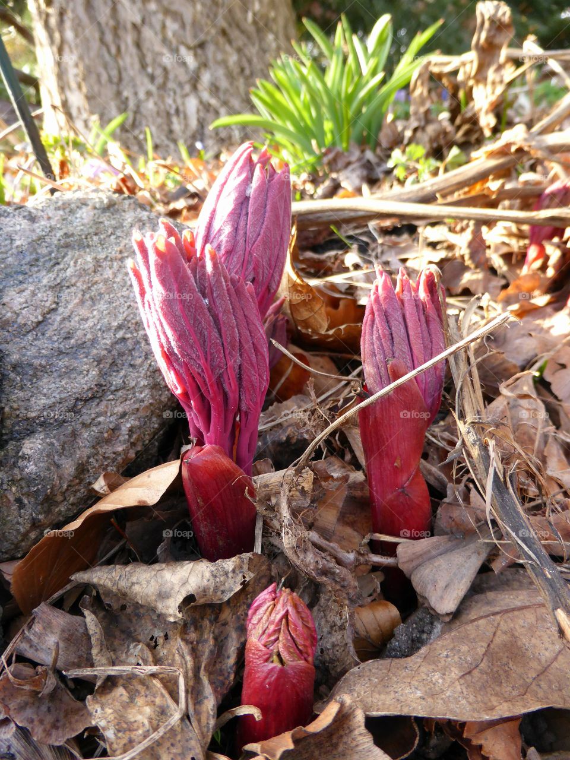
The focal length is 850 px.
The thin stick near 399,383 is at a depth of 22 cm.
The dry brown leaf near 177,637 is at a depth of 21 cm.
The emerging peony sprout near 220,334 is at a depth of 22 cm.
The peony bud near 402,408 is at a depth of 23 cm.
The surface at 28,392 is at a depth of 25 cm.
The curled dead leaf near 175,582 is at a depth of 22 cm.
